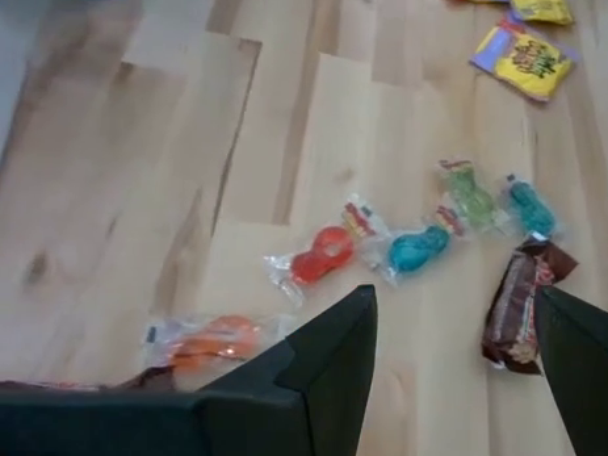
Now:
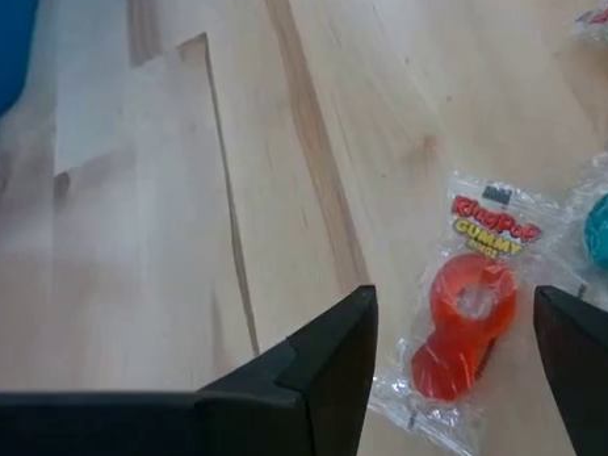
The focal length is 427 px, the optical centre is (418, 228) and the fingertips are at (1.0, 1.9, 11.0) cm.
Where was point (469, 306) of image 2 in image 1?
[330, 249]
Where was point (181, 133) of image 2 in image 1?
[220, 90]
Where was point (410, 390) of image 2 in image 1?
[286, 270]
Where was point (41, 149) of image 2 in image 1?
[117, 39]
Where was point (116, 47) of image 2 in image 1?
[200, 9]
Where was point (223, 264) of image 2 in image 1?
[214, 173]
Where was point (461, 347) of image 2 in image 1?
[318, 263]
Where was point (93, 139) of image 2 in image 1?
[160, 57]
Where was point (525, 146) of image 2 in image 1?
[389, 198]
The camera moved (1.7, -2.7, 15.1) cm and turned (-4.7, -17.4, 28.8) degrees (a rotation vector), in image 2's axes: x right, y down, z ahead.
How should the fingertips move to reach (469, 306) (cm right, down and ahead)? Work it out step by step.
Same point in image 1: (330, 249)
Lens distortion: small
With the camera's turn undone = (330, 249) rotated by (4.7, 17.4, -28.8) degrees = (468, 222)
Shift in y = 222 - 306 = -84 px
Pixels from centre = 222 - 228 = -6 px
Depth = (focal length * move down - pixels from centre * move ahead) / shift = (427 * (-2.7) - (-6) * 15.1) / (-84) = (-1152.9 - (-90.6)) / (-84) = -1062.3 / (-84) = 12.6 cm
Right of the camera = (x - centre x) * depth / focal length = (469 - 418) * 12.6 / 427 = 1.5 cm
Down from the camera = (y - centre y) * depth / focal length = (306 - 228) * 12.6 / 427 = 2.3 cm
From the fingertips = (right, down, depth) - fingertips = (1.5, 2.3, 12.6) - (1.0, 1.9, 11.0) = (0.5, 0.4, 1.6) cm
Between the fingers? maybe
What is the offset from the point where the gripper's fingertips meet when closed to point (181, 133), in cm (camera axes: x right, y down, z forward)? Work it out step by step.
Same point in image 1: (220, 90)
Lens distortion: small
With the camera's turn undone = (220, 90) rotated by (4.7, 17.4, -28.8) degrees = (310, 142)
Shift in x = 310 - 181 = 129 px
Pixels from centre = 310 - 418 = -108 px
Depth = (focal length * move right - pixels from centre * move ahead) / shift = (427 * 1.7 - (-108) * 15.1) / 129 = (725.9 - (-1630.8)) / 129 = 2356.7 / 129 = 18.3 cm
Right of the camera = (x - centre x) * depth / focal length = (181 - 418) * 18.3 / 427 = -10.2 cm
Down from the camera = (y - centre y) * depth / focal length = (133 - 228) * 18.3 / 427 = -4.1 cm
From the fingertips = (right, down, depth) - fingertips = (-10.2, -4.1, 18.3) - (1.0, 1.9, 11.0) = (-11.2, -6.0, 7.3) cm
Between the fingers? no
